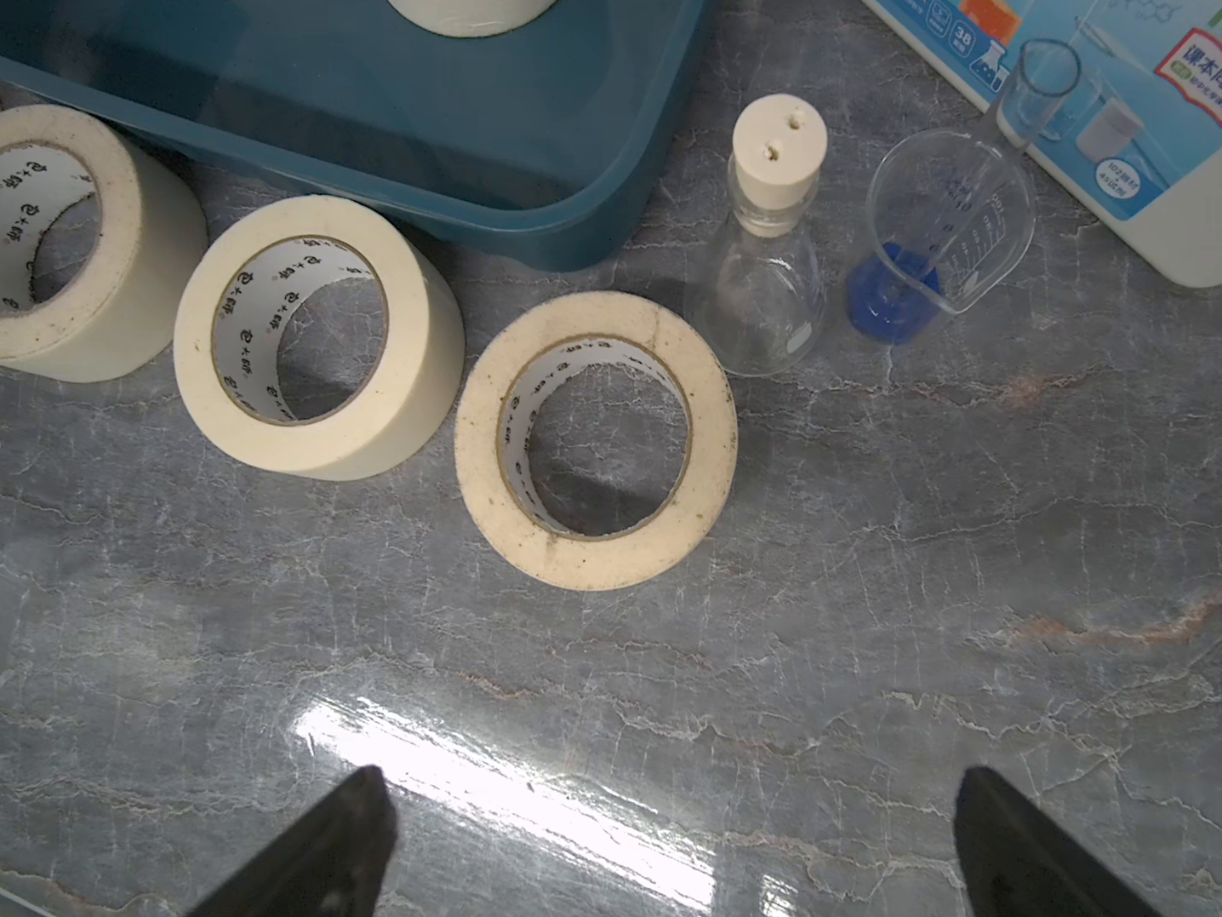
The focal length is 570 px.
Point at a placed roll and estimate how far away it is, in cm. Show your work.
Pixel: (584, 330)
Endpoints: (596, 292), (596, 589)
Size in pixels = 589 − 292 = 297 px
Real size ≈ 11.5 cm
Depth = focal length × real size ÷ size in pixels = 570 × 11.5 ÷ 297 = 22.1 cm
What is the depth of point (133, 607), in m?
0.28
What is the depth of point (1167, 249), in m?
0.25
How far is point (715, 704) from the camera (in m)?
0.25
